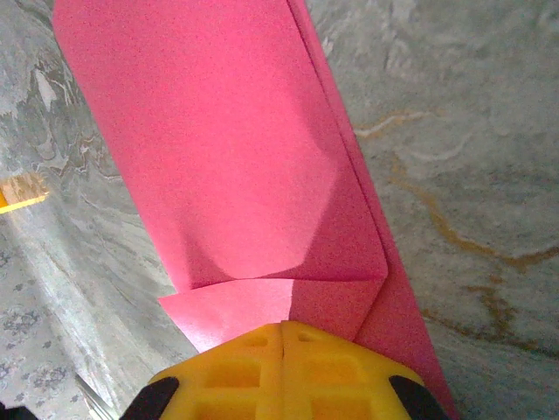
**Question:** Depth estimate for the paper at (228, 131), please.
A) 12.5cm
B) 8.0cm
C) 19.5cm
**Answer:** B)

**Question:** How far off is point (341, 277) from the paper at (228, 131)?
A) 4.2cm
B) 2.7cm
**Answer:** A)

**Question:** What distance is point (89, 72) from the camera at?
A) 11.8cm
B) 5.4cm
C) 1.1cm
D) 2.5cm
**Answer:** A)

**Question:** Depth to point (162, 144), please.
A) 10.3cm
B) 24.2cm
C) 15.8cm
**Answer:** A)

**Question:** What's the depth to point (341, 277)?
A) 7.2cm
B) 3.4cm
C) 1.6cm
**Answer:** A)

